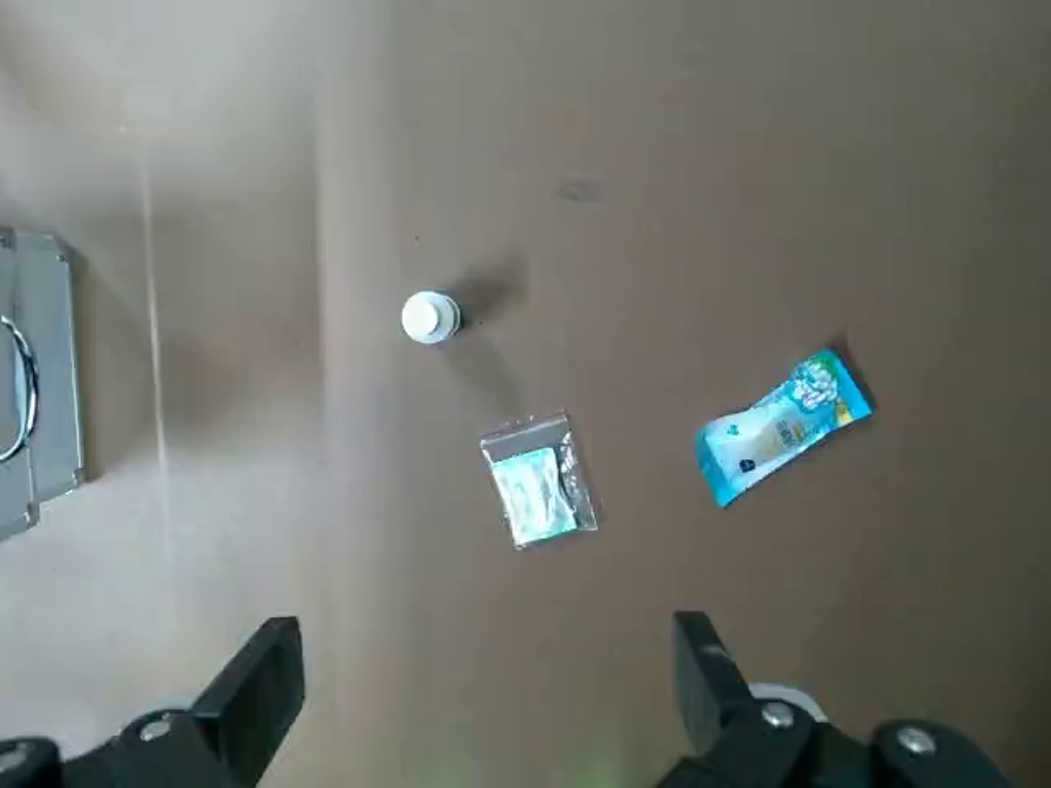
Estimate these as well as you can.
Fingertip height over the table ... 18.9 in.
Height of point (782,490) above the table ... 0.0 in.
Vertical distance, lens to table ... 24.7 in.
